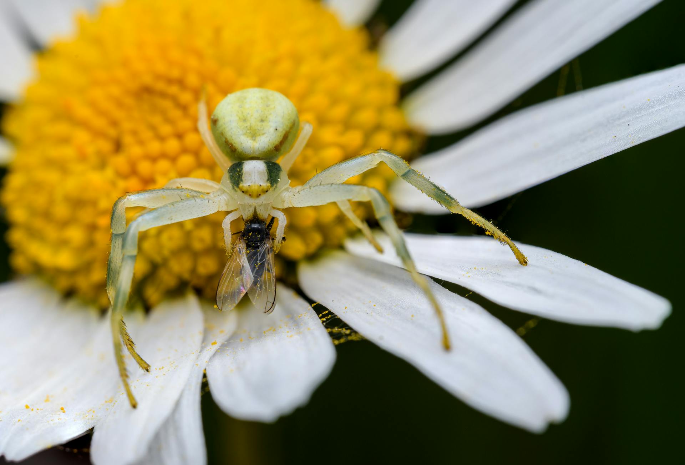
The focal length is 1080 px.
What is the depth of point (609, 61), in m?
0.056
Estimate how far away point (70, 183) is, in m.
0.054
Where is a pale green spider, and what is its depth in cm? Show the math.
Position in the image: (257, 201)
Edge pixels: (113, 236), (419, 174)
Span in pixels = sqrt((419 - 113)**2 + (236 - 174)**2) = 312 px
True span ~ 1.4 cm
Distance from the camera = focal length * true span / span in pixels = 1080 * 1.4 / 312 = 4.8 cm
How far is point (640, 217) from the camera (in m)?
0.052
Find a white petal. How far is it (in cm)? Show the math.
Position in the image: (531, 281)
Edge pixels: (351, 239), (666, 313)
Span in pixels = sqrt((666 - 351)**2 + (313 - 239)**2) = 324 px
True span ~ 1.3 cm
Distance from the camera = focal length * true span / span in pixels = 1080 * 1.3 / 324 = 4.3 cm
